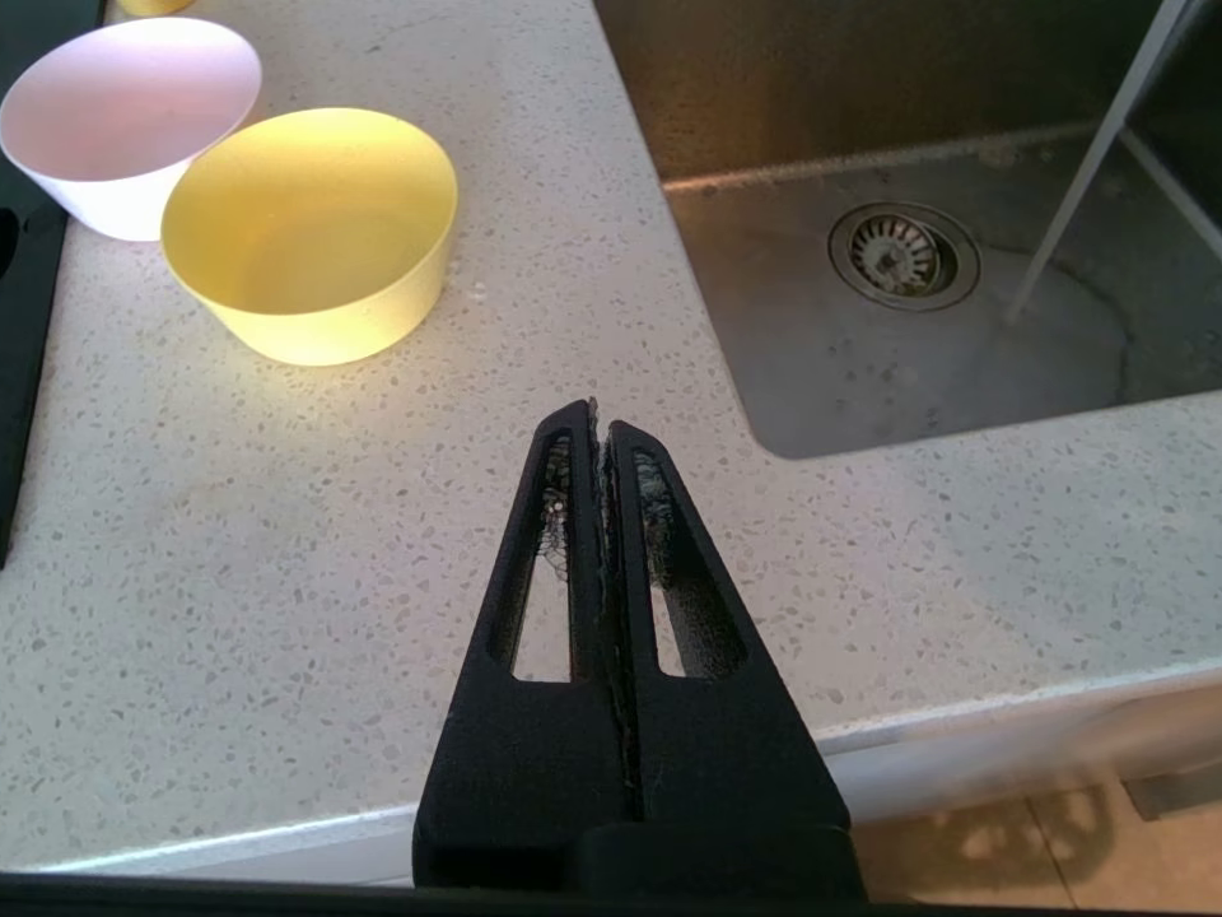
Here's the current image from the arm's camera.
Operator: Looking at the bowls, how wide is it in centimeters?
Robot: 11.7
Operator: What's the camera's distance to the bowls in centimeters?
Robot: 38.6
